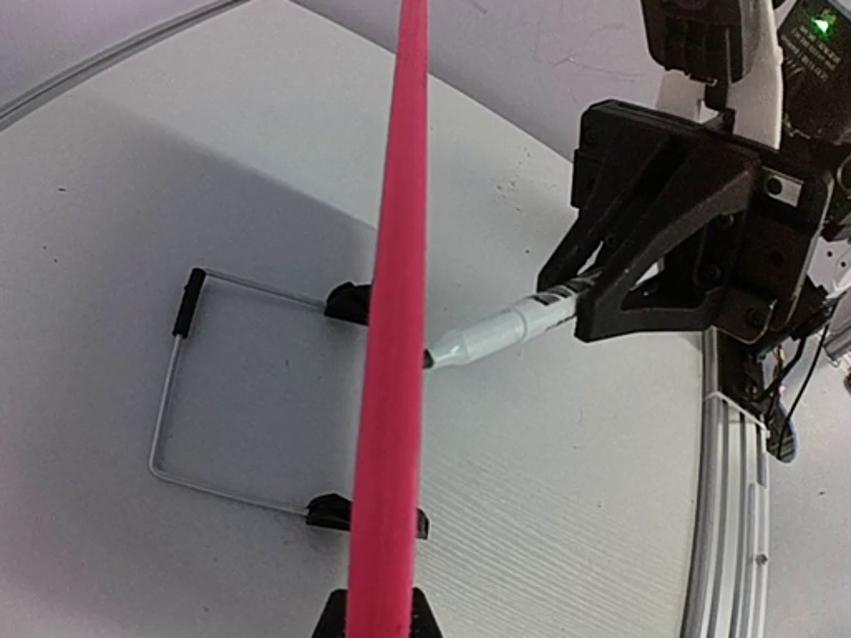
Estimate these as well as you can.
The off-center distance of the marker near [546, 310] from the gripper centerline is 4.1 centimeters to the right.
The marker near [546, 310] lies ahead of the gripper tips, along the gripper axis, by 6.6 centimeters.
